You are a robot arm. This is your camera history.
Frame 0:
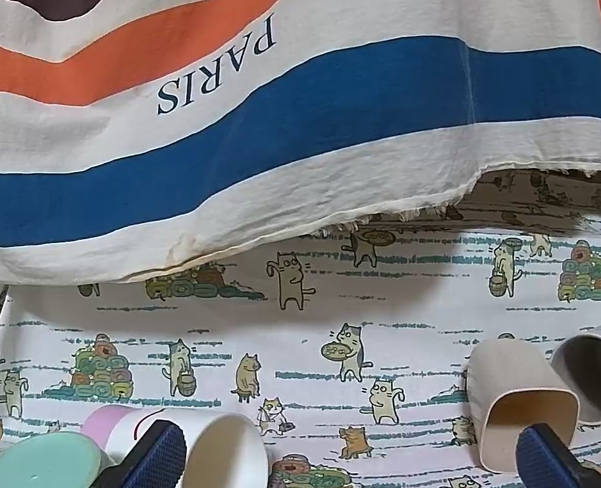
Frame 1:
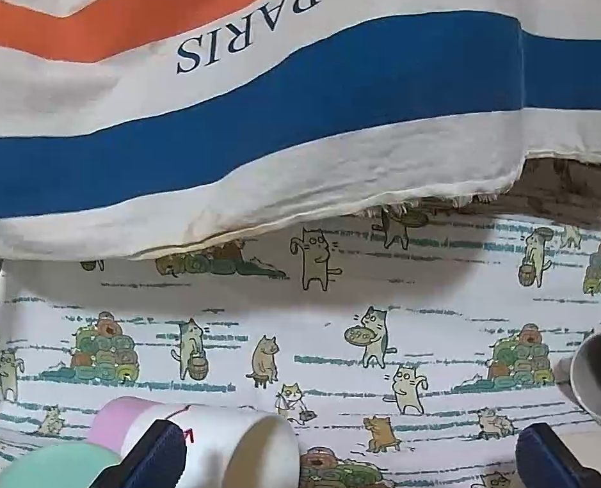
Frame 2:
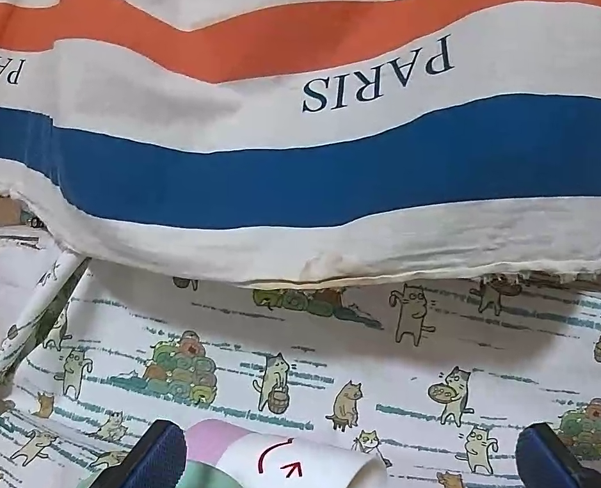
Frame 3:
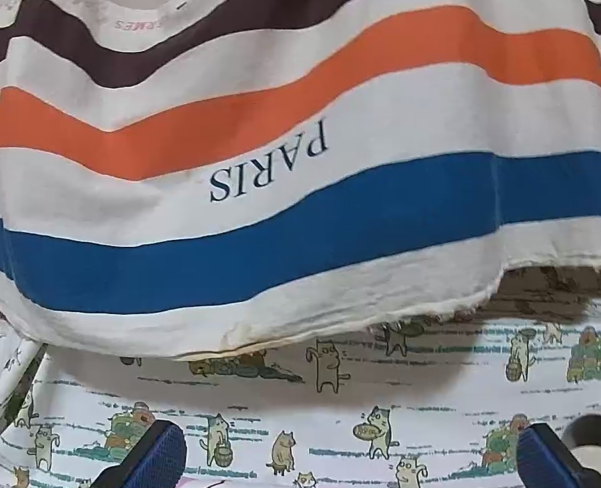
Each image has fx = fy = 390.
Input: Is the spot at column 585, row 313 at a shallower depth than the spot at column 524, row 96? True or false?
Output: False.
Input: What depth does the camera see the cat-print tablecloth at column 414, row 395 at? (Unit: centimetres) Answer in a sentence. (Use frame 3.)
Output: The cat-print tablecloth at column 414, row 395 sits about 34.6 cm away.
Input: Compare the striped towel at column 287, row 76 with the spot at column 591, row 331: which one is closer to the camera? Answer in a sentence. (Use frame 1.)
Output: That's the striped towel at column 287, row 76.
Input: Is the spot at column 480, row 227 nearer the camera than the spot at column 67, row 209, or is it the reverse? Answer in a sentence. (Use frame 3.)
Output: The spot at column 480, row 227 is the nearer one.
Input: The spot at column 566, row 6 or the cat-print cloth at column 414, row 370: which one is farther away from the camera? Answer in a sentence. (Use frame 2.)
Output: I think the cat-print cloth at column 414, row 370.
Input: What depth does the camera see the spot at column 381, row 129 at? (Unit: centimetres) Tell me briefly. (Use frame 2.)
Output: Depth: 26.0 cm.
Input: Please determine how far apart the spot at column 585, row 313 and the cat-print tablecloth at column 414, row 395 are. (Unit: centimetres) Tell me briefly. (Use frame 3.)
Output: Somewhere around 26.0 cm.
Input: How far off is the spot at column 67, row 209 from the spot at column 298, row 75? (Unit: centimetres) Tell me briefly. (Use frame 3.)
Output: Roughly 24.8 cm in a straight line.
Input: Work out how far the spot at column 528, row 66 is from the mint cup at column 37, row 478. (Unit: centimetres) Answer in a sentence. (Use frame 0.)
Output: My estimate is 42.0 cm.
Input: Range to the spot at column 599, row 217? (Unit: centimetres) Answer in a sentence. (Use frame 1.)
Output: It's 36.6 cm away.
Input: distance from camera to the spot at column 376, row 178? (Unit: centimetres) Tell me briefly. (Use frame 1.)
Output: Depth: 21.3 cm.
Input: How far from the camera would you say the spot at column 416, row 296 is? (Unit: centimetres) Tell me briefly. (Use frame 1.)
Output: 32.0 cm or so.
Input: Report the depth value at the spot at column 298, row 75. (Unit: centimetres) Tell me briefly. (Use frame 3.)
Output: Depth: 36.0 cm.
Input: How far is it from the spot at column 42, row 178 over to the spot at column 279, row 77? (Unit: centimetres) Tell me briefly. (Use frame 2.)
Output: Straight line: 27.6 cm.
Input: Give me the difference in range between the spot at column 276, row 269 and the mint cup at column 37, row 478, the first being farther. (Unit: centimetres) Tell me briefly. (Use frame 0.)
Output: Something like 23.5 cm.
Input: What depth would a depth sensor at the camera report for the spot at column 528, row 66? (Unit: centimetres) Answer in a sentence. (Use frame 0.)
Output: The spot at column 528, row 66 sits about 27.4 cm away.
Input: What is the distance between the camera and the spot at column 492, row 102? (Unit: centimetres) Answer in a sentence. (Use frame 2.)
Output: It's 20.6 cm away.
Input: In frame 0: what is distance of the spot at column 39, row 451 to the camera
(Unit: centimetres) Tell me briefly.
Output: Depth: 12.6 cm.
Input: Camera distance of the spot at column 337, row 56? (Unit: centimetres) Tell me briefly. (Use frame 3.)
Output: About 32.7 cm from the camera.
